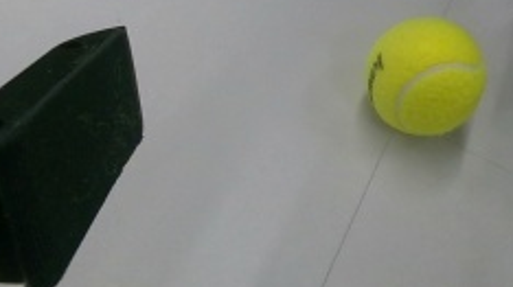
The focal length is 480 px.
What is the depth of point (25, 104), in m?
0.07
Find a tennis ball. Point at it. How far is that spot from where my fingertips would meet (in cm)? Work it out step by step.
Where the fingertips would meet: pixel (345, 69), depth ≈ 10.8 cm
Tennis ball: pixel (426, 75), depth ≈ 24.3 cm
Forward = object depth - fingertip depth = 24.3 - 10.8 = 13.5 cm
Right of the fingertips ≈ 4.7 cm
Down from the fingertips ≈ -0.3 cm
Distance = √(forward² + right² + down²) = √(13.5² + 4.7² + (-0.3)²) = 14.3 cm
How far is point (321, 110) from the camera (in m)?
0.28
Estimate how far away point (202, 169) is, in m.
0.25
